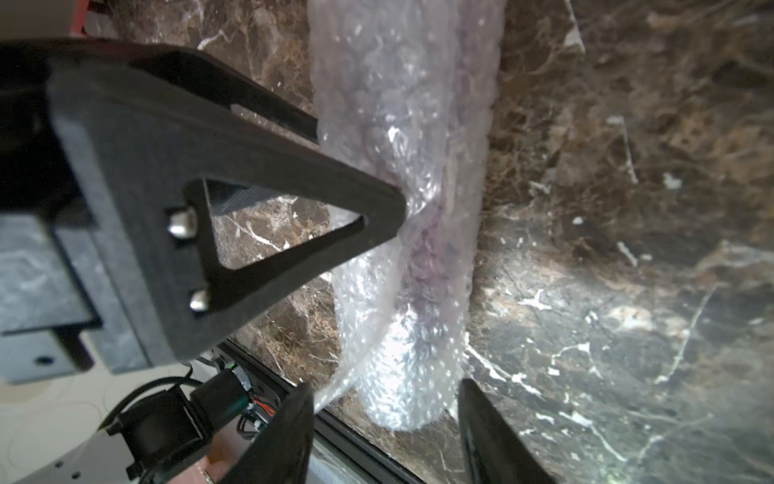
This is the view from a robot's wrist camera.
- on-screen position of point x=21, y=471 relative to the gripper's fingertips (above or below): below
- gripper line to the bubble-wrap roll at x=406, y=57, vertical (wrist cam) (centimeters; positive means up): 9.8
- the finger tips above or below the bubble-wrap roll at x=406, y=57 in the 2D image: below
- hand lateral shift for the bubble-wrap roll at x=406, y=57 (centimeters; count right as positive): 0.6
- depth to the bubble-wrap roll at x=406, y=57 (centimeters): 8.7
